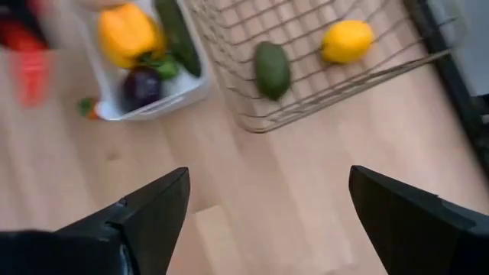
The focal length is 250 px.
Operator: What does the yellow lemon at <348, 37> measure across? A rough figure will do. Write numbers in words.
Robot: Six centimetres
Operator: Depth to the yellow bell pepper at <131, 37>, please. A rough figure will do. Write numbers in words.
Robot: Thirty centimetres
